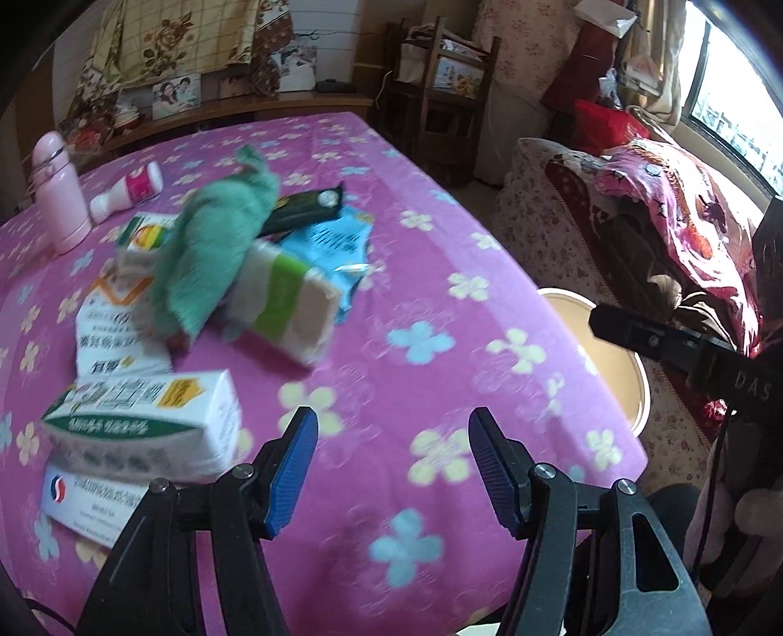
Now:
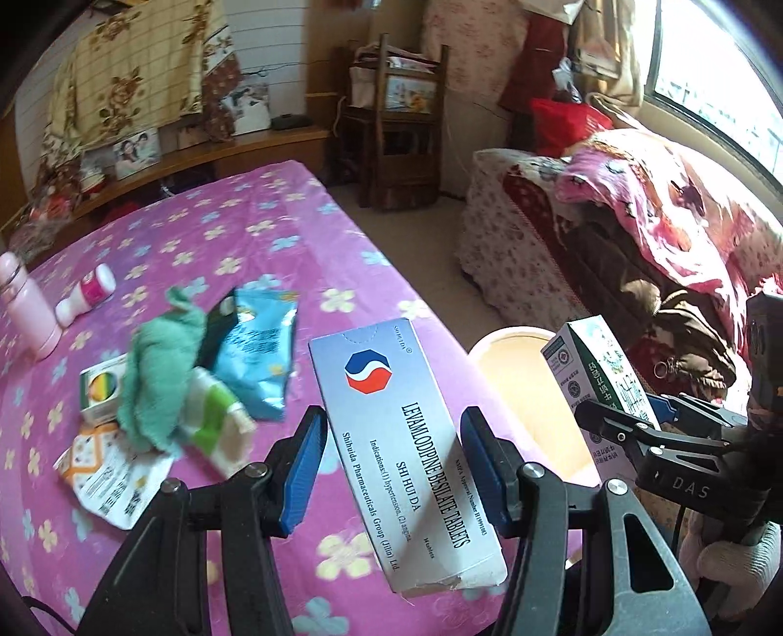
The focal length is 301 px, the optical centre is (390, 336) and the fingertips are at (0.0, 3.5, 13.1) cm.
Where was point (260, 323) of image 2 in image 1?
[334, 226]
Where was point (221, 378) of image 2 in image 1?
[291, 251]
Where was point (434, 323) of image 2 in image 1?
[505, 257]
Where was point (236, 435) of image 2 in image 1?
[319, 305]
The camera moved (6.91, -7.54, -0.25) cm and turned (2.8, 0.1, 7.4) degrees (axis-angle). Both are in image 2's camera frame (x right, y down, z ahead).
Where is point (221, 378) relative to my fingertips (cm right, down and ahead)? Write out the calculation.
In image 1: (291, 251)
Lens distortion: too large to triangulate
Estimated depth ≈ 21.3 cm
Right of the camera ≈ -13.6 cm
Down from the camera ≈ 3.4 cm
From the fingertips = (right, down, depth) − fingertips = (-13.6, 3.4, 21.3) − (0.0, 3.5, 13.1) = (-13.6, -0.1, 8.2) cm
Between the fingers? no
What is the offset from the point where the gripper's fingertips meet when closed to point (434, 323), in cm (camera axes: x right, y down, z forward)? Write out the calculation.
In image 1: (505, 257)
Lens distortion: too large to triangulate
Estimated depth ≈ 31.2 cm
Right of the camera = (x − centre x) × depth ÷ focal length = (434 − 390) × 31.2 ÷ 301 = 4.6 cm
Down from the camera = (y − centre y) × depth ÷ focal length = (323 − 336) × 31.2 ÷ 301 = -1.3 cm
From the fingertips = (right, down, depth) − fingertips = (4.6, -1.3, 31.2) − (0.0, 3.5, 13.1) = (4.6, -4.8, 18.1) cm
Between the fingers? no
